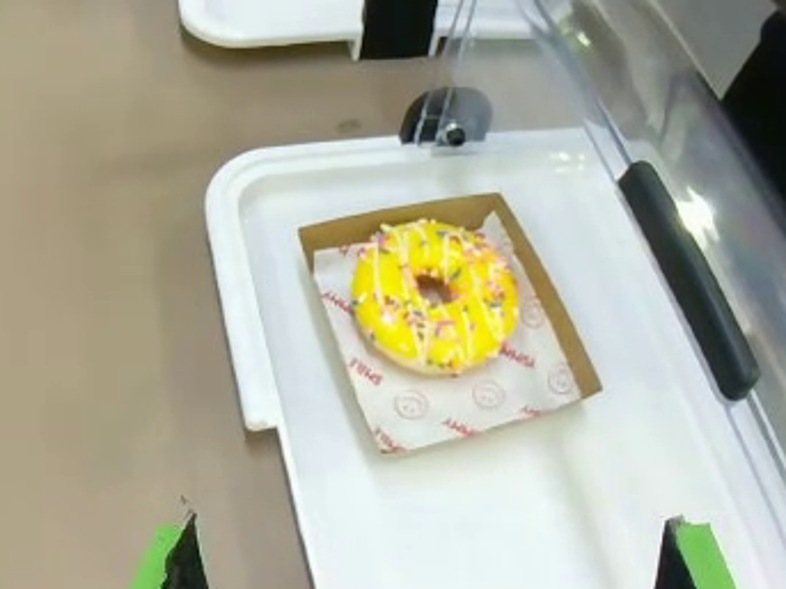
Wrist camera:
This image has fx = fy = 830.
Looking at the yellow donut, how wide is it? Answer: about 92mm
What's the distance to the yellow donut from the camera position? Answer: about 440mm
